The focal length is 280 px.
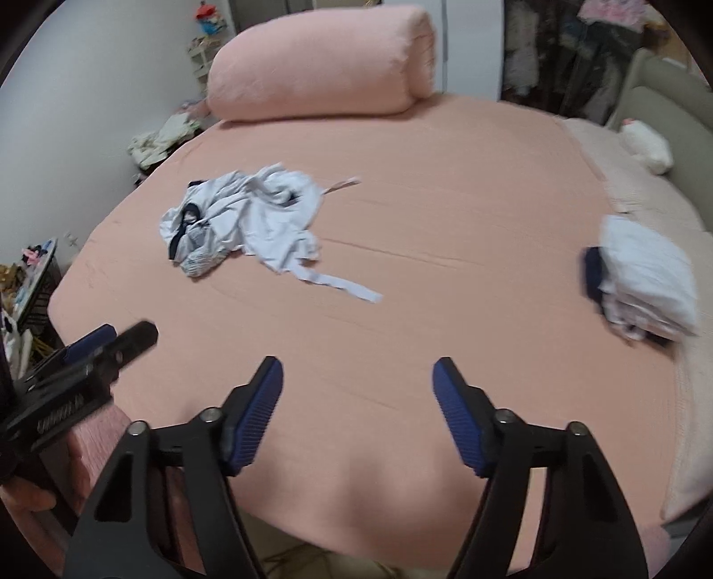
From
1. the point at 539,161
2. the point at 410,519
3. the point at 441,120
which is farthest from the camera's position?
the point at 441,120

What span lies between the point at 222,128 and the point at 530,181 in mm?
1068

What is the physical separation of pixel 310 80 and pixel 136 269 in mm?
653

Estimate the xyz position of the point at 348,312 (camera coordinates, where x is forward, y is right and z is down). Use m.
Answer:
(0.307, -0.010, 0.017)

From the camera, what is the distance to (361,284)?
1.076ft

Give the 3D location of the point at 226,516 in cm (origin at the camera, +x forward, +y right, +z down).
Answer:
(4.2, -2.9, 4.9)

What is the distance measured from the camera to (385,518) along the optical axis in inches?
7.16

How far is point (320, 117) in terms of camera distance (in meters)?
0.720

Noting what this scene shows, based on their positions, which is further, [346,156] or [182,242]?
[346,156]

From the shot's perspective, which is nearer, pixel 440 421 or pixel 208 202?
pixel 440 421

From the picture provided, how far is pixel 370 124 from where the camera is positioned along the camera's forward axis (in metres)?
0.634

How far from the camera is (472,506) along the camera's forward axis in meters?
0.176

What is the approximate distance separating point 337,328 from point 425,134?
542 millimetres

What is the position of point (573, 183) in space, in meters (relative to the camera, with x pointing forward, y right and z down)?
(0.428, 0.474, -0.251)

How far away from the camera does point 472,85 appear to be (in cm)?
122.4

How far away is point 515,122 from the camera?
63.1 cm

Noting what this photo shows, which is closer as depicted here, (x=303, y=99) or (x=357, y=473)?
(x=357, y=473)

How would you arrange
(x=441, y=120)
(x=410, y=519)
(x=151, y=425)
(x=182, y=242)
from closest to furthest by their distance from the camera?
1. (x=410, y=519)
2. (x=151, y=425)
3. (x=182, y=242)
4. (x=441, y=120)

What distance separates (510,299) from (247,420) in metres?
0.308

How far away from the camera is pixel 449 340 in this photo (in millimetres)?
274

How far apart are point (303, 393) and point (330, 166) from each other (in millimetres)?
436

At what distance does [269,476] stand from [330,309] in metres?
0.193

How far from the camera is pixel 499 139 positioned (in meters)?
0.550
